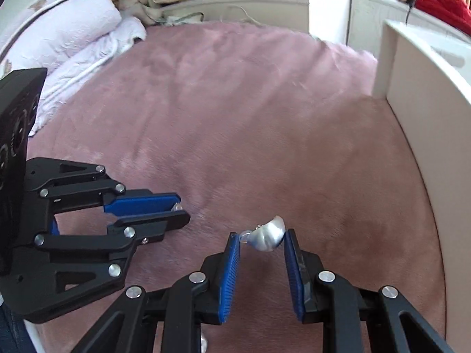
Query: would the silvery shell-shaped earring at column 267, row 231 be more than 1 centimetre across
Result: yep
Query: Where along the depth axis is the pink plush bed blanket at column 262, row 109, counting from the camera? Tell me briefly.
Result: Roughly 21.6 centimetres.
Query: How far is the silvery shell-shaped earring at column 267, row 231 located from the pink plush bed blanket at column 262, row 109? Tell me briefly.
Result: ~14.5 centimetres
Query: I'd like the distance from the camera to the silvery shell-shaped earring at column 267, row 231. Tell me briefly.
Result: I'd say 11.6 centimetres.
